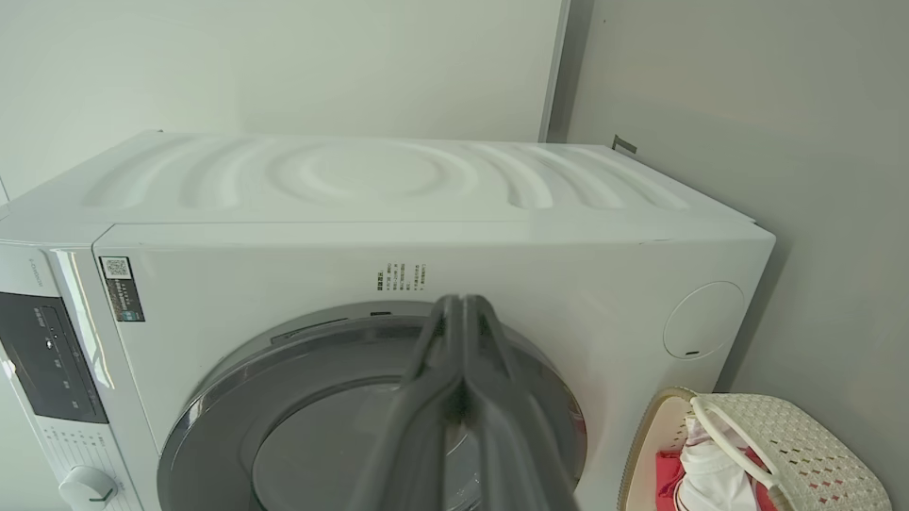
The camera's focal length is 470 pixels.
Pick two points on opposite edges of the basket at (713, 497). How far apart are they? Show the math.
True size ≈ 27.8 cm
Endpoints: (619, 497), (887, 497)
Apparent size = 887 - 619 = 268 px
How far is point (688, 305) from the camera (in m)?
0.50
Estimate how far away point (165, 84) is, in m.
0.90
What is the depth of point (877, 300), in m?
0.45
